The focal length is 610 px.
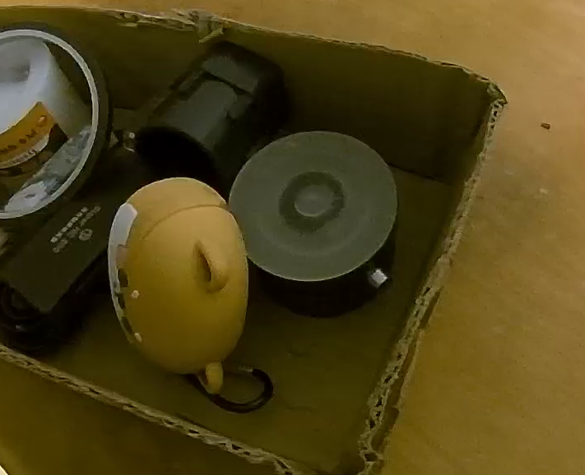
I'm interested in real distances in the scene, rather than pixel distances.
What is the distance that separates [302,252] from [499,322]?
3.38 inches

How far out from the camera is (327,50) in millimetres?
209

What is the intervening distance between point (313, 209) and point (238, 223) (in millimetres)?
26

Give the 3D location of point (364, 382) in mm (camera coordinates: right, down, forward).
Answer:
(26, 53, 222)

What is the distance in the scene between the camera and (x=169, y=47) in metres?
0.234

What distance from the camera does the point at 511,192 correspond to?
0.253m

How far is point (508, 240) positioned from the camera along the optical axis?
0.802 feet

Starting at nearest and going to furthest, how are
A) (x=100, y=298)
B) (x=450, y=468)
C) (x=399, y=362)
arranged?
1. (x=399, y=362)
2. (x=450, y=468)
3. (x=100, y=298)

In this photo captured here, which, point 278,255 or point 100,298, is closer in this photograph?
point 278,255

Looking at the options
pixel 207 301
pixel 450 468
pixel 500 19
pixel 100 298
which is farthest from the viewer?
pixel 500 19

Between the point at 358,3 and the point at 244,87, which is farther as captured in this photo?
the point at 358,3

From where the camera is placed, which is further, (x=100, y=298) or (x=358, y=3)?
(x=358, y=3)

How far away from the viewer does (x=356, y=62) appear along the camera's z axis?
0.684ft

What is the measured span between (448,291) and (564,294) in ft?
0.157

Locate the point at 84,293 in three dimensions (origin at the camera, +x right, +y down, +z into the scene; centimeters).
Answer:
(-7.8, 1.9, 22.2)

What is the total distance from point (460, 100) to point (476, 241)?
68 millimetres

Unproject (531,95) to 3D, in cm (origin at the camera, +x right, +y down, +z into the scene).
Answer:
(11.1, -7.2, 27.5)

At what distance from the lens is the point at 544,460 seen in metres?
0.205

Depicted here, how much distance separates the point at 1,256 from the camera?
256 mm

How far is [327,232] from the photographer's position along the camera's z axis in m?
0.205

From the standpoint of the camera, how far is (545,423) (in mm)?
210

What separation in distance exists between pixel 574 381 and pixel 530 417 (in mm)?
24

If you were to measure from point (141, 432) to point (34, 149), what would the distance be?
12.5 centimetres
